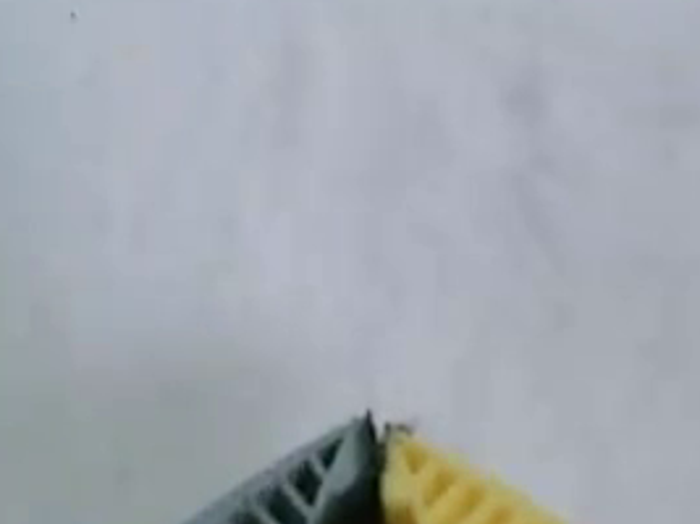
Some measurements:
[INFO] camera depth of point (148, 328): 7.4 inches
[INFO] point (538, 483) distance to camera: 6.6 inches
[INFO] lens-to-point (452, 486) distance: 4.7 inches
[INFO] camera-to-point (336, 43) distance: 7.9 inches
